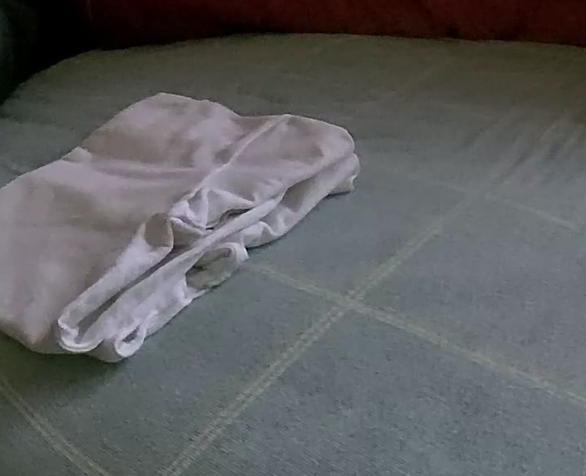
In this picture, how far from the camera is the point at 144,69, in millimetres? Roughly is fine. 763 millimeters
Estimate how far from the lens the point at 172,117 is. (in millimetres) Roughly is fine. 505 millimeters
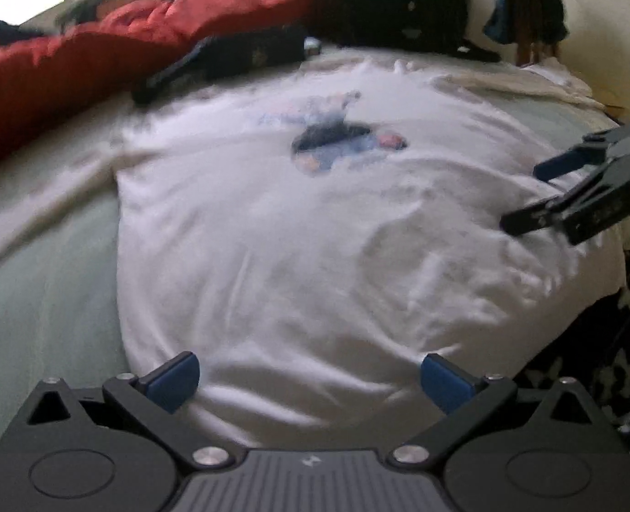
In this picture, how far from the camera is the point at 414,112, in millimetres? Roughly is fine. 336 millimeters
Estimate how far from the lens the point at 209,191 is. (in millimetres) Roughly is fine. 253 millimeters
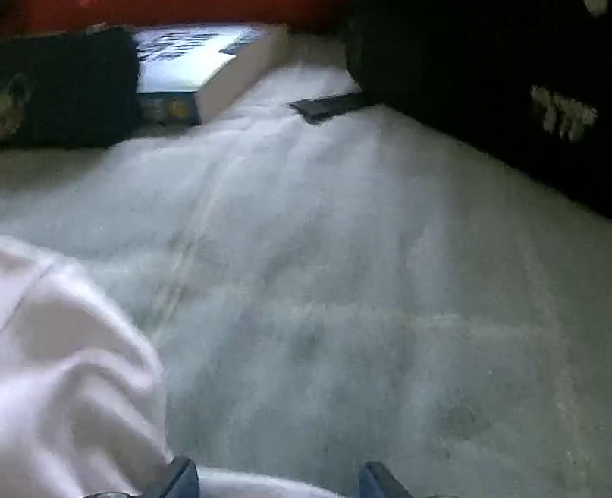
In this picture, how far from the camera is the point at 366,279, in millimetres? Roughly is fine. 236 millimeters
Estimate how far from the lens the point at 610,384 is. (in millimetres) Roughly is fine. 189 millimeters
